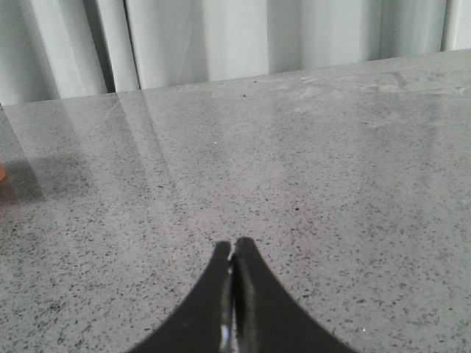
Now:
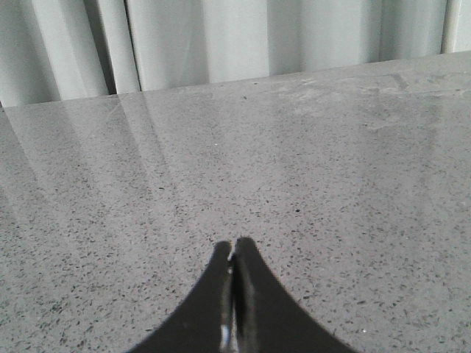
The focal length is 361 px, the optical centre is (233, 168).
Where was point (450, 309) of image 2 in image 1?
[450, 308]
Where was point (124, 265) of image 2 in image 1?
[123, 263]
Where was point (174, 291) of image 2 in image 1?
[172, 290]
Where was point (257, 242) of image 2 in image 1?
[256, 240]
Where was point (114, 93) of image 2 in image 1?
[113, 91]
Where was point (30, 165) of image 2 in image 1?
[29, 163]
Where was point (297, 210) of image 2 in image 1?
[297, 209]
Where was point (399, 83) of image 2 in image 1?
[399, 81]
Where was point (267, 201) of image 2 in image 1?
[266, 200]
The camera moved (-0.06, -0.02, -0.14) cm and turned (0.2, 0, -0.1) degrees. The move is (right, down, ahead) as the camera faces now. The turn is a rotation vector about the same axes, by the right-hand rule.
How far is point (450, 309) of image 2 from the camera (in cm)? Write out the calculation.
Same point in image 1: (450, 308)
Lens distortion: small
Corrected for the turn = (450, 308) rotated by (-0.2, 0, 0.1) degrees = (450, 310)
Disparity in y = 310 − 309 = 1 px, too small to triangulate
Estimated depth ≈ 18.1 cm
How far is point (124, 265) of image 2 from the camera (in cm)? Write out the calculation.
Same point in image 1: (123, 263)
Lens distortion: small
Corrected for the turn = (123, 263) rotated by (-0.2, 0, 0.1) degrees = (123, 264)
Disparity in x = 123 − 124 = -1 px, too small to triangulate
Estimated depth ≈ 24.0 cm
